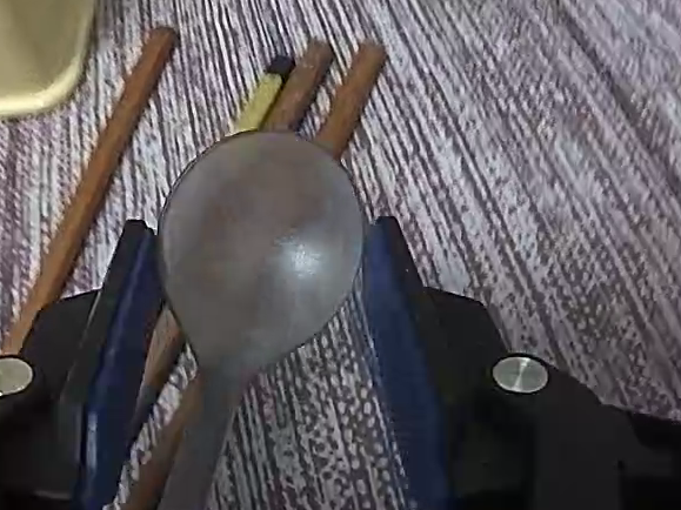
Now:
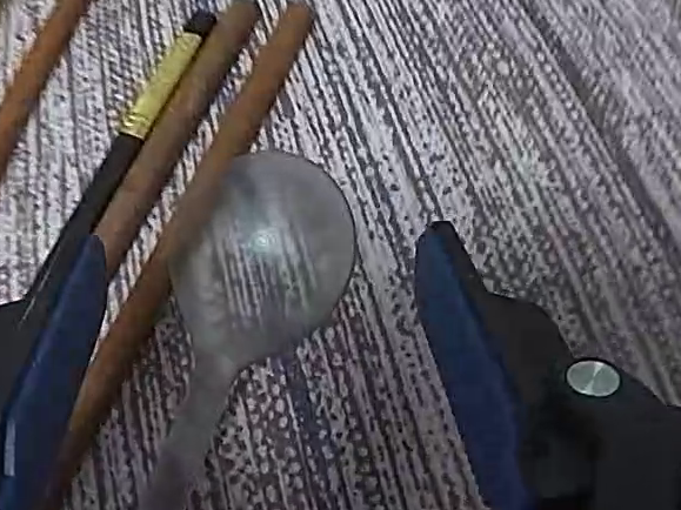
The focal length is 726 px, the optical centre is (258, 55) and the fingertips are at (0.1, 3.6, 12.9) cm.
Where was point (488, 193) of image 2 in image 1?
[550, 210]
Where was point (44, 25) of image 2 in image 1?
[131, 71]
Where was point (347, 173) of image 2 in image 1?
[421, 197]
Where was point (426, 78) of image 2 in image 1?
[489, 109]
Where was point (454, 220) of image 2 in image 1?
[518, 235]
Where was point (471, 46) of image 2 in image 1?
[528, 78]
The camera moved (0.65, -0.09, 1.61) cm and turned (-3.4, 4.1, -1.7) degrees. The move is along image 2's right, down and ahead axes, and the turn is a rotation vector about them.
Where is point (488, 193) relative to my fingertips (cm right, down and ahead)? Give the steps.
In image 1: (550, 210)
Lens distortion: too large to triangulate
Estimated depth ≈ 14.7 cm
Right of the camera ≈ 4.9 cm
Down from the camera ≈ 2.9 cm
From the fingertips = (right, down, depth) - fingertips = (4.9, 2.9, 14.7) - (0.1, 3.6, 12.9) = (4.8, -0.7, 1.8) cm
Would the fingertips close on that exact spot? no
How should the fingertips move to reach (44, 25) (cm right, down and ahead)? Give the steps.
In image 1: (131, 71)
Lens distortion: too large to triangulate
Estimated depth ≈ 19.0 cm
Right of the camera ≈ -5.8 cm
Down from the camera ≈ -0.8 cm
From the fingertips = (right, down, depth) - fingertips = (-5.8, -0.8, 19.0) - (0.1, 3.6, 12.9) = (-5.9, -4.4, 6.1) cm
Would the fingertips close on that exact spot? no
